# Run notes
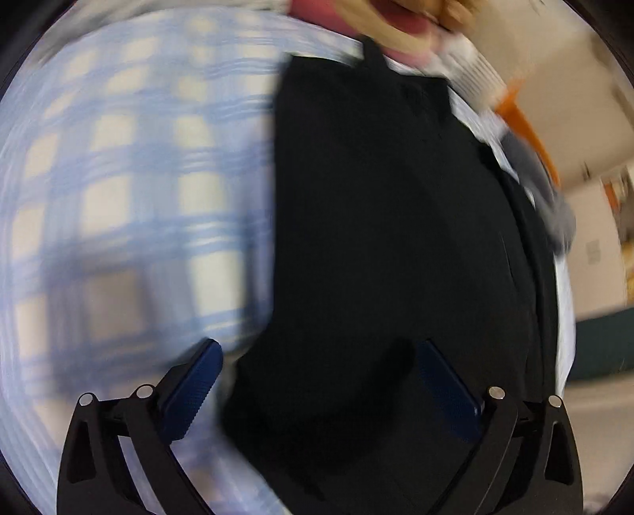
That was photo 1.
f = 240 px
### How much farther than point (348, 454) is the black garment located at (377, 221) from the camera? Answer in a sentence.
Along the optical axis, the black garment located at (377, 221) is offset behind point (348, 454) by 3.9 cm.

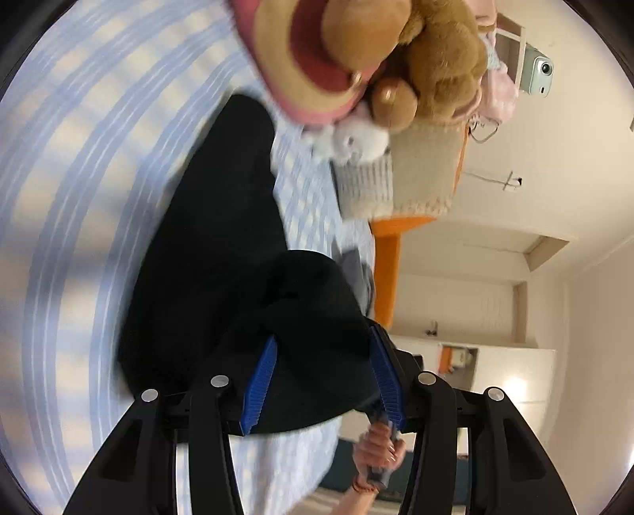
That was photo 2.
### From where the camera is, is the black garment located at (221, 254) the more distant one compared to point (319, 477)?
No.

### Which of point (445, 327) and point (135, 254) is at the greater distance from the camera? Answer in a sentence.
Between point (445, 327) and point (135, 254), the greater distance from the camera belongs to point (445, 327).

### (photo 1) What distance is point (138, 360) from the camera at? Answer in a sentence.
Point (138, 360) appears at a camera distance of 8.0 cm.

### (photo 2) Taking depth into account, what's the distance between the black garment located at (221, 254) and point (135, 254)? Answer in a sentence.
In the real scene, the black garment located at (221, 254) and point (135, 254) are separated by 9.2 cm, point to point.

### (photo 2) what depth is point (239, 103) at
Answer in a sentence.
Point (239, 103) is at a depth of 22.5 cm.

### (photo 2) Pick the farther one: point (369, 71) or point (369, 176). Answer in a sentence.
Measured from the camera, the farther of point (369, 71) and point (369, 176) is point (369, 176).

